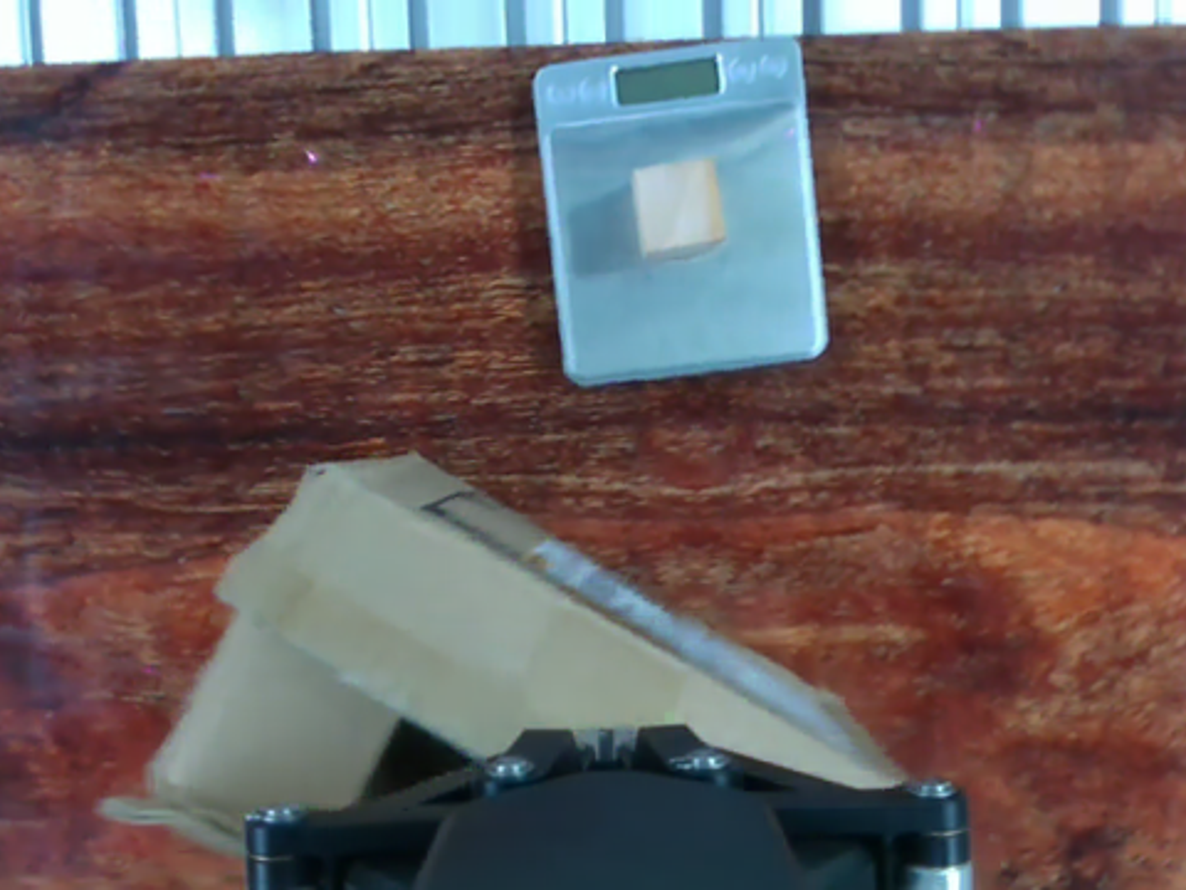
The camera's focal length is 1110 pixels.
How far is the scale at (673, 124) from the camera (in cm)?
43.8
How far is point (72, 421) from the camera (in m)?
0.47
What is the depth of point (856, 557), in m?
0.46
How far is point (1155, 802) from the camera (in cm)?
46.6
